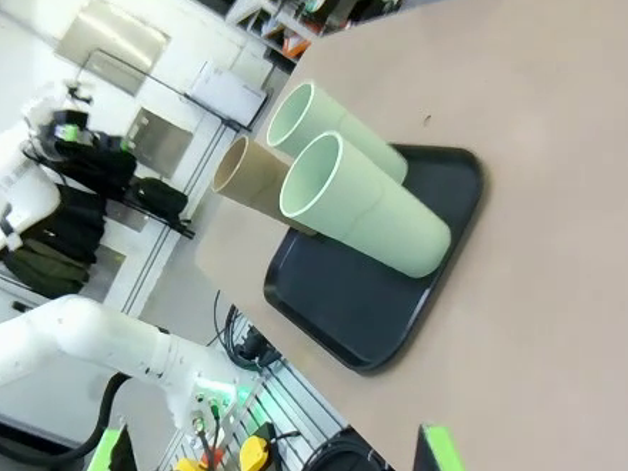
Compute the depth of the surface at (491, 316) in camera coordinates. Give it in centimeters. 43.1cm
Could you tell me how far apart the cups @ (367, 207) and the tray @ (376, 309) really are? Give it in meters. 0.153m
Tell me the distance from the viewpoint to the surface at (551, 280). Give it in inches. 15.6in
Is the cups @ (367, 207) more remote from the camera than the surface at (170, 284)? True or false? false
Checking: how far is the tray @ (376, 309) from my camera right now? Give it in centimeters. 56.0cm
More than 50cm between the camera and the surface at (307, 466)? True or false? true
